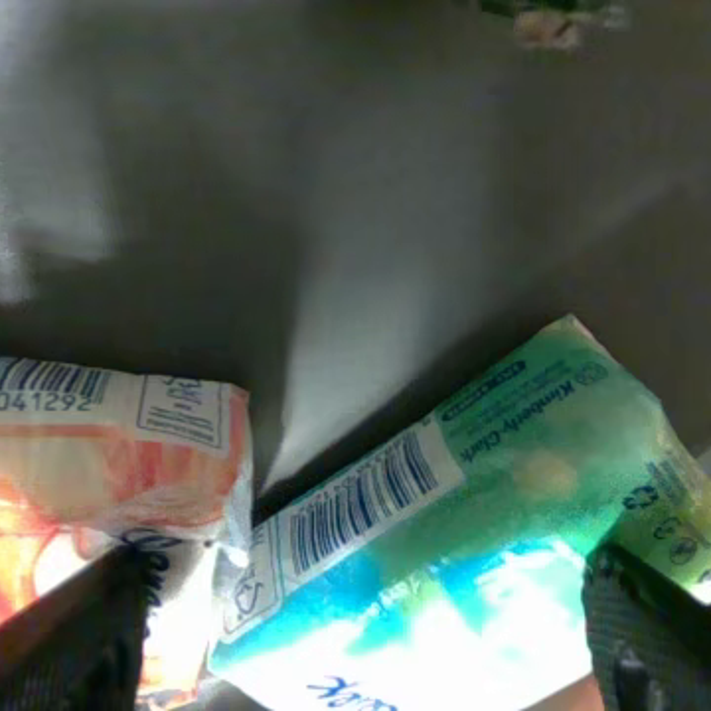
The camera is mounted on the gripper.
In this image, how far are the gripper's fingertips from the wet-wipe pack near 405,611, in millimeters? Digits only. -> 9
